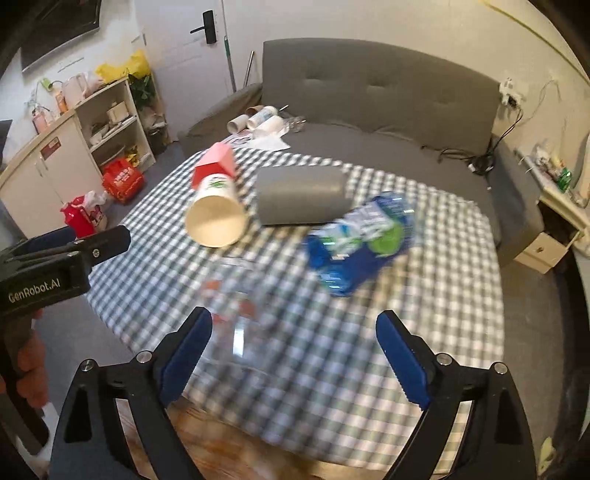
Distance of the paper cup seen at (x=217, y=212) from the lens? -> 24.9 cm
